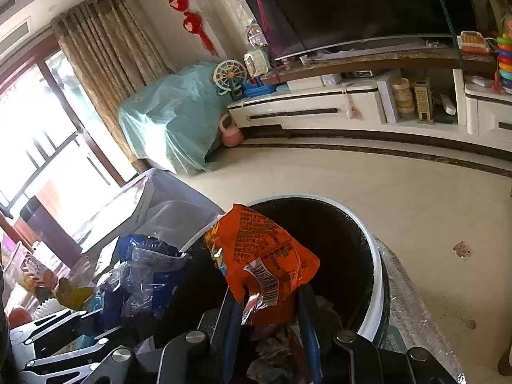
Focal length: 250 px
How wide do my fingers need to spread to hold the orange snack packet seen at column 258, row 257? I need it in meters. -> 0.052 m.
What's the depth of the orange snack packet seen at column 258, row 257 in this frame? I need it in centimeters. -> 11.2 cm.
